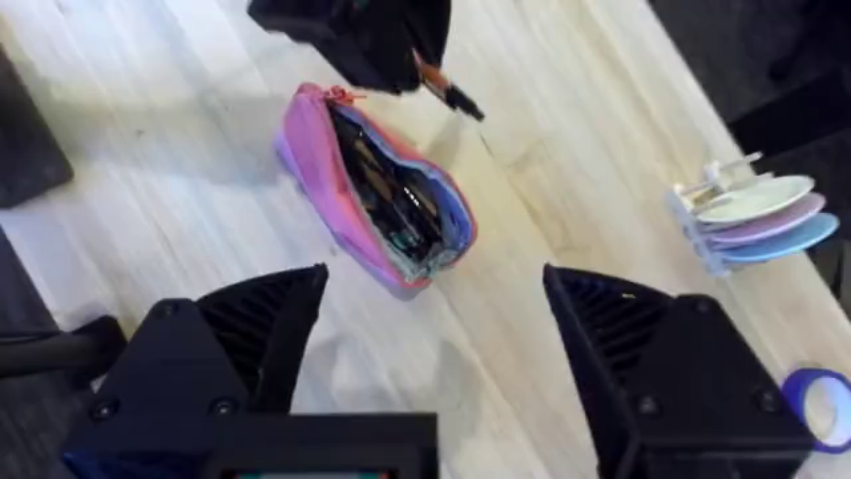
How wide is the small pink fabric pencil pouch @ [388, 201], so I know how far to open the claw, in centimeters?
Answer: ~10.6 cm.
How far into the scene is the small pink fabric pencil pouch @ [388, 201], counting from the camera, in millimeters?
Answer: ~486 mm.
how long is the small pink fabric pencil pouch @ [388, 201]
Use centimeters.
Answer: ~21.8 cm.
